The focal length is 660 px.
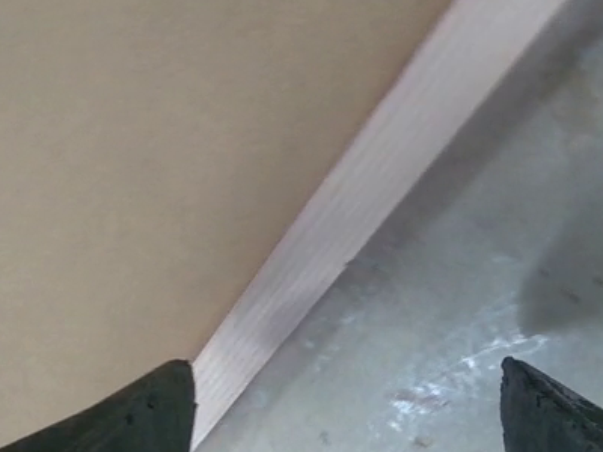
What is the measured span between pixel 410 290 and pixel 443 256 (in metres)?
0.013

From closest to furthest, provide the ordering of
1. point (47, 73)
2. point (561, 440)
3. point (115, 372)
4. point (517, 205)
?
1. point (561, 440)
2. point (517, 205)
3. point (47, 73)
4. point (115, 372)

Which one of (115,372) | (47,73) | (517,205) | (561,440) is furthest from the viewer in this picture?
(115,372)

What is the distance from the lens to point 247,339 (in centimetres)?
19.0

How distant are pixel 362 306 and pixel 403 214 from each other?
0.029 m

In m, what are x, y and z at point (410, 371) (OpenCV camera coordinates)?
(0.030, 0.039, 0.173)

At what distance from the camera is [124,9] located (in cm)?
15.1

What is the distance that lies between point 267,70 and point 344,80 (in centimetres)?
1.7

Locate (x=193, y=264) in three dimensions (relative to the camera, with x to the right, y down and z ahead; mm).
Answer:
(-28, 10, 175)

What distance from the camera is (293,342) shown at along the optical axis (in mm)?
185

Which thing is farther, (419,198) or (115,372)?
(115,372)

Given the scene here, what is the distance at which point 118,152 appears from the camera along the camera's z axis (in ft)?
0.550

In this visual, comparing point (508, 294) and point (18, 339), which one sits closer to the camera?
point (508, 294)

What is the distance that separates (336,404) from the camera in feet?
0.617

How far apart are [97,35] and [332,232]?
71 mm

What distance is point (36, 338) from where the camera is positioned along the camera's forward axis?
21.1 centimetres

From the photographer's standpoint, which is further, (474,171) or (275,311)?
(275,311)

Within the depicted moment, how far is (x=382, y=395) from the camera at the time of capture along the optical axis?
7.09 inches

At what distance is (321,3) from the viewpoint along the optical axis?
0.441 feet

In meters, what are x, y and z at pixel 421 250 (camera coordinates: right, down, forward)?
(0.029, 0.006, 0.157)

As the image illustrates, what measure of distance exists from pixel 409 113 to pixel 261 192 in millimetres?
40

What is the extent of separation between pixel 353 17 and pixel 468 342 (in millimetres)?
83

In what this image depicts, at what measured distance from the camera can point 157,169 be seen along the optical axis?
0.165 metres
